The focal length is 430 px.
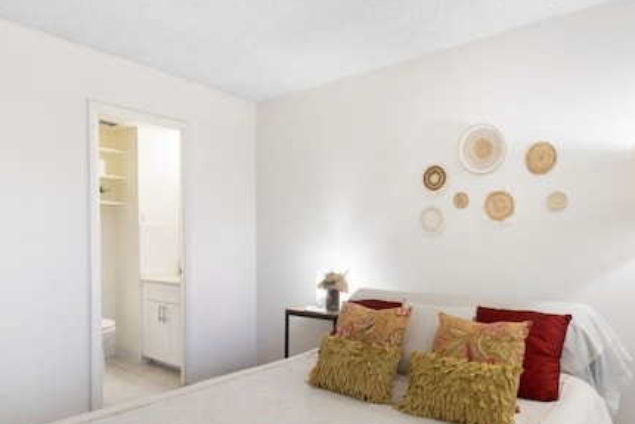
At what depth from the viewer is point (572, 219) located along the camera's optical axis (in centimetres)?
230

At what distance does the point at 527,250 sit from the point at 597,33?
4.19 ft

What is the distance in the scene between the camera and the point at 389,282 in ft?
10.3

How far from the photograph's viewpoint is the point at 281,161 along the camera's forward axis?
4046mm

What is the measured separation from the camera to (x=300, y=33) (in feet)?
9.40

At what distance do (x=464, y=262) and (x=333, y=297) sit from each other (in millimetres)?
1046

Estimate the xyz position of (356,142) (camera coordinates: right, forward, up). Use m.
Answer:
(0.33, 3.45, 0.54)

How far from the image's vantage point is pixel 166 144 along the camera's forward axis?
16.4ft

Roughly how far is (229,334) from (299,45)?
99.1 inches

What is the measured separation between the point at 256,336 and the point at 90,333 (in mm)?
1447

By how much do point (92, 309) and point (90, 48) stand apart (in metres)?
1.80

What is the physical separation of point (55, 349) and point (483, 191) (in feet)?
9.83

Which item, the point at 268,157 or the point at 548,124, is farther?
the point at 268,157

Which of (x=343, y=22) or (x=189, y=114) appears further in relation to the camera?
(x=189, y=114)

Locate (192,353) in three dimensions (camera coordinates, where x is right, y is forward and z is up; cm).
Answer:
(-103, 367, -121)

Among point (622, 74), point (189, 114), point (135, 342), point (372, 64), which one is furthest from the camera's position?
point (135, 342)

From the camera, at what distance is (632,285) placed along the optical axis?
2060 millimetres

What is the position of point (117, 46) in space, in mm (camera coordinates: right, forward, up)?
(-1331, 3248, 1107)

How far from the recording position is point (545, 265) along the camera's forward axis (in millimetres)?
2377

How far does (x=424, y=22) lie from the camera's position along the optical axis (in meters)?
2.62

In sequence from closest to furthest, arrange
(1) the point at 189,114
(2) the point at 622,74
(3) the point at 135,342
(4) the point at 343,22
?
(2) the point at 622,74 < (4) the point at 343,22 < (1) the point at 189,114 < (3) the point at 135,342

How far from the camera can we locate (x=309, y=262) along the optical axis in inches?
147

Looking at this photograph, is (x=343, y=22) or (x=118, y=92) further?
(x=118, y=92)
